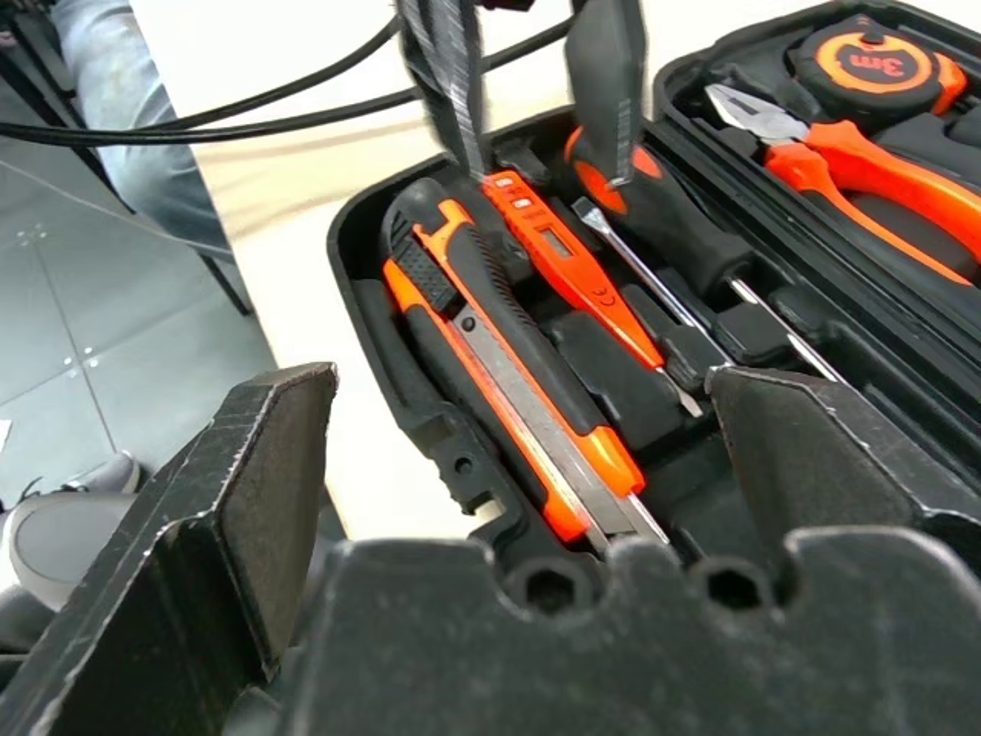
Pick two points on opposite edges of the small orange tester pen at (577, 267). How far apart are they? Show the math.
Actual size ≈ 1.9 cm
Edges: (554, 288), (592, 255)
Size in the image = √((592 − 554)² + (288 − 255)²) = 50 px
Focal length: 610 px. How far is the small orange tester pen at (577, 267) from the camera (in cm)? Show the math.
Distance from the camera = focal length × actual size / size in the image = 610 × 1.9 / 50 = 23.2 cm
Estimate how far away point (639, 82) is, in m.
0.158
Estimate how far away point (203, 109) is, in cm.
32.5
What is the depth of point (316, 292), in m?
0.244
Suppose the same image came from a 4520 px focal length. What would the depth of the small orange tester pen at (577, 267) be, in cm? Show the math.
Distance from the camera = focal length × actual size / size in the image = 4520 × 1.9 / 50 = 171.8 cm
